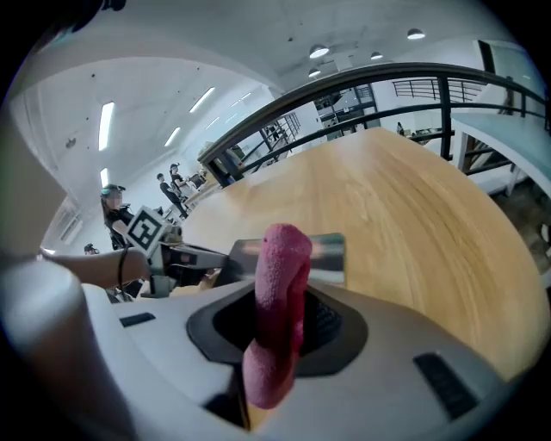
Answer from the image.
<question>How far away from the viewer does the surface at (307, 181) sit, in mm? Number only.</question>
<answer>348</answer>
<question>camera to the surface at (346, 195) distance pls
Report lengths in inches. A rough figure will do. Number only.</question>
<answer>9</answer>
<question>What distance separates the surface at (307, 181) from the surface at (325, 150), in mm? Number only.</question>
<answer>214</answer>
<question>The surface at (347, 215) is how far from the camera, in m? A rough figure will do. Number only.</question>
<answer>0.20</answer>
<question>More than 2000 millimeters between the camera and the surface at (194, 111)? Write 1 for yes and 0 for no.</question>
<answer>1</answer>
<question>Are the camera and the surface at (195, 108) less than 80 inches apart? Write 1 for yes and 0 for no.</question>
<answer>0</answer>
